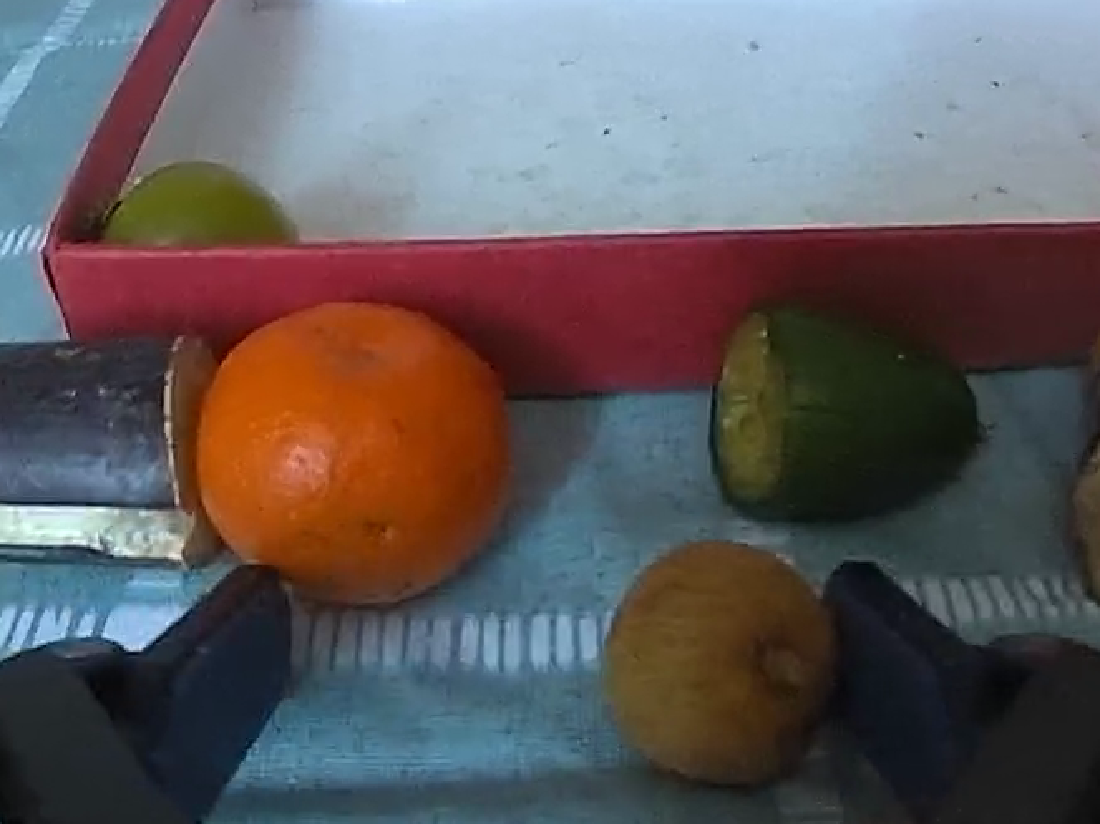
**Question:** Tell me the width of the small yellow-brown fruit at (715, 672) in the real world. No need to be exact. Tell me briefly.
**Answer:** roughly 3 centimetres

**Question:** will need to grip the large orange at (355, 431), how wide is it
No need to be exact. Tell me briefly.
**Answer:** 4 centimetres

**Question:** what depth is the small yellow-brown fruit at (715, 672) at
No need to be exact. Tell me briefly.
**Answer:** Close to 13 centimetres.

